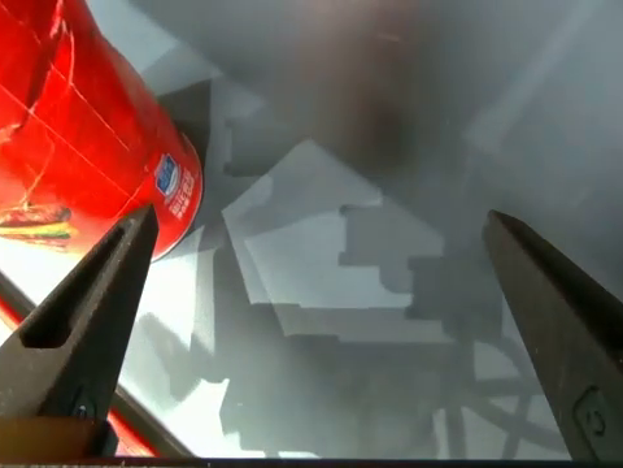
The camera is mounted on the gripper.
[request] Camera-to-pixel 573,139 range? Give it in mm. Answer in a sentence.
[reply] From where the picture was taken, pixel 573,139 is about 195 mm away.
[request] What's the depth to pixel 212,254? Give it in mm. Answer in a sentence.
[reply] The estimated depth of pixel 212,254 from the camera is 175 mm.
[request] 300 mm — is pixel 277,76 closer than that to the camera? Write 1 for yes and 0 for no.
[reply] 1
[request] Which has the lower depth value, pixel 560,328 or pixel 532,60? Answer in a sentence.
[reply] Of pixel 532,60 and pixel 560,328, the one nearer the lens is pixel 560,328.
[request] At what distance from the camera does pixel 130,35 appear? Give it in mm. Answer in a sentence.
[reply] In camera coordinates, pixel 130,35 has a depth of 206 mm.
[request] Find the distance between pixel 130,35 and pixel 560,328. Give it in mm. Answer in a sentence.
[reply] A string stretched from pixel 130,35 to pixel 560,328 would measure 218 mm.
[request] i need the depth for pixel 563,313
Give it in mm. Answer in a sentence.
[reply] Looking through the camera, pixel 563,313 is about 87 mm away.
